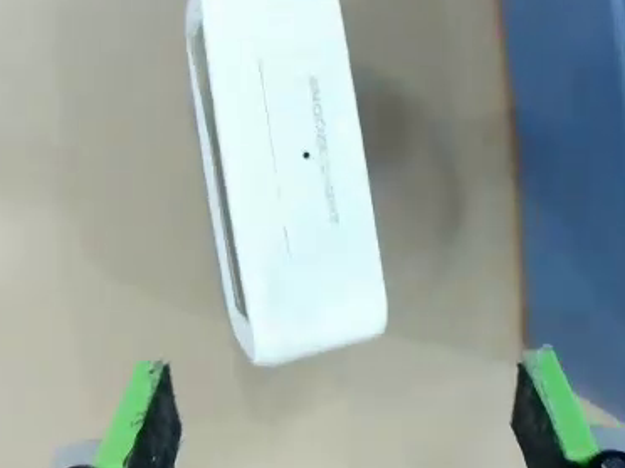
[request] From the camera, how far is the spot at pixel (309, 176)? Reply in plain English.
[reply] The spot at pixel (309, 176) lies at roughly 195 millimetres from the camera.
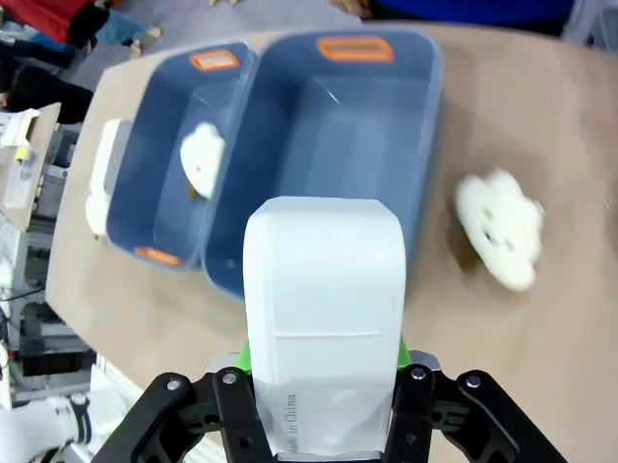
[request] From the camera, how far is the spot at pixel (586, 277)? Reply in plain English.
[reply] The spot at pixel (586, 277) lies at roughly 267 millimetres from the camera.
